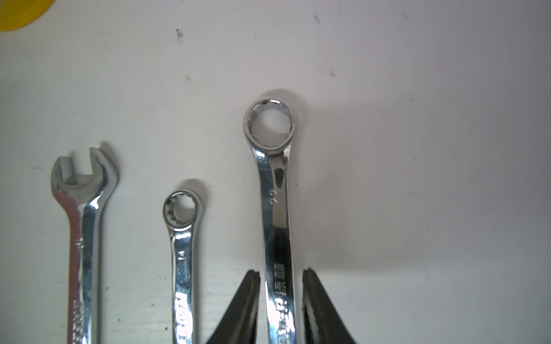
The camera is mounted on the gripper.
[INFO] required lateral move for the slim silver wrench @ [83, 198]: left
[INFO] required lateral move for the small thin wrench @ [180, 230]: left
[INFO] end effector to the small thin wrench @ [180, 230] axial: 0.028m
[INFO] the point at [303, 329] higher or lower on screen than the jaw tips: lower
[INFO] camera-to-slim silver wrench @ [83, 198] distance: 0.121m
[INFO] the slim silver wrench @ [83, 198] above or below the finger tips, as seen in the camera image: above
